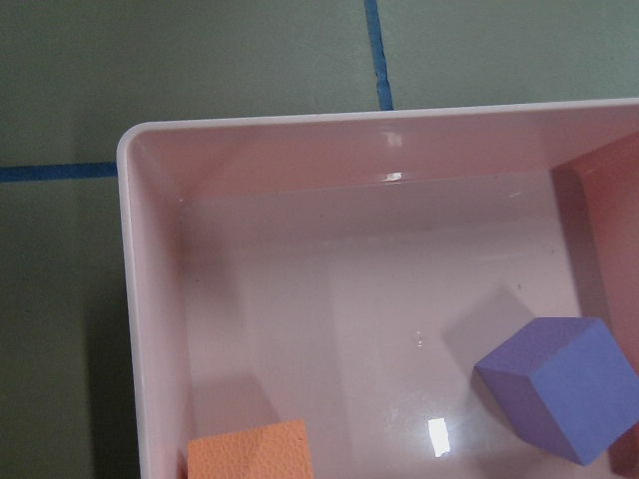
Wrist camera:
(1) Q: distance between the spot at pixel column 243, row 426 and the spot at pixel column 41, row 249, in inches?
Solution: approximately 6.6 in
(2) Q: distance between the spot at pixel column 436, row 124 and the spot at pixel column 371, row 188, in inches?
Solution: approximately 3.6 in
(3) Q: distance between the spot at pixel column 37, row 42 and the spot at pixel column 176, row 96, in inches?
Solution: approximately 3.9 in
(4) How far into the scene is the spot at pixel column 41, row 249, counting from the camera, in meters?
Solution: approximately 0.291 m
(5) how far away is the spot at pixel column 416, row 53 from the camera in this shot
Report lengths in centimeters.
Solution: approximately 35.9 cm
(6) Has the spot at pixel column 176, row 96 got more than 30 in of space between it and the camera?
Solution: nope
